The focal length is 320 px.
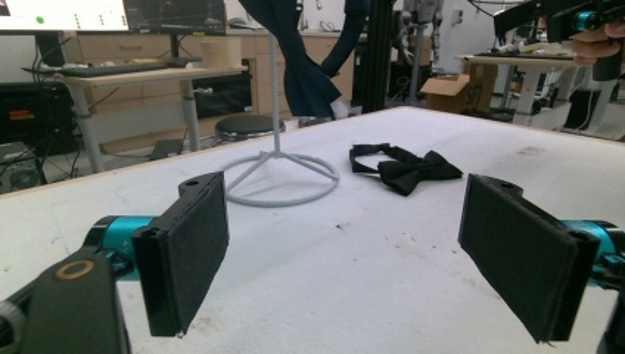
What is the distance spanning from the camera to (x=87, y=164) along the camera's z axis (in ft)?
7.01

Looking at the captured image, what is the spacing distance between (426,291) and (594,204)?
23.4cm

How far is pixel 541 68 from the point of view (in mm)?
1672

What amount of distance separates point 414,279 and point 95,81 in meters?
1.34

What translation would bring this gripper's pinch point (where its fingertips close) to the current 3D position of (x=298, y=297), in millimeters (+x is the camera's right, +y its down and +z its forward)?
(-18, 65, 79)

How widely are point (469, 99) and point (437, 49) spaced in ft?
5.61

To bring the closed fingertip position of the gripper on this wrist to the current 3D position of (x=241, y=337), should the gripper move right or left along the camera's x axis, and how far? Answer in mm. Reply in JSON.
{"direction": "left", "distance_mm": 47}

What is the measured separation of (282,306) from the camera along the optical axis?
18.6cm

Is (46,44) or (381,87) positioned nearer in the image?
(46,44)

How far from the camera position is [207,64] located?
1597mm

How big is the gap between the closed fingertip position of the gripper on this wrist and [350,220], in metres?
0.17

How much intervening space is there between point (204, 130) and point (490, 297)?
9.095 ft

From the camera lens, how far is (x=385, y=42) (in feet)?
8.43

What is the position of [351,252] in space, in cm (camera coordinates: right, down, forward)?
(2.8, 5.5, 23.3)

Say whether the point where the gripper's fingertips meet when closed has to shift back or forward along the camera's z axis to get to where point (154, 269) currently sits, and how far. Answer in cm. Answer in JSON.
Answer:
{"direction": "back", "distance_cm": 5.3}

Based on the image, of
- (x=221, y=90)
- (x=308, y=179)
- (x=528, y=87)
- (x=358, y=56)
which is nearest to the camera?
(x=308, y=179)

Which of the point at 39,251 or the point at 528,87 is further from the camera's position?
the point at 528,87

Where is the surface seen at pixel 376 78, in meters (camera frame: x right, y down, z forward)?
(0.538, -0.828, 2.699)

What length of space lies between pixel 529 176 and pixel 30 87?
275.1 cm

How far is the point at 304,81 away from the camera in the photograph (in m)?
0.24

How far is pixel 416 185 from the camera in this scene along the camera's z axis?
331mm

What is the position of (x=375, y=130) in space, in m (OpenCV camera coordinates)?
(0.105, -0.078, 0.541)

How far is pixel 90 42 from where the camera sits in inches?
79.92

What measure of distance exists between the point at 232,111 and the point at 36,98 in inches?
53.16

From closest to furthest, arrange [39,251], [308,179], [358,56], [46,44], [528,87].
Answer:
[39,251]
[308,179]
[46,44]
[528,87]
[358,56]

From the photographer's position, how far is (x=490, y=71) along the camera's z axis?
2215 millimetres

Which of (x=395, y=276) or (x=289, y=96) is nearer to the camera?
(x=395, y=276)
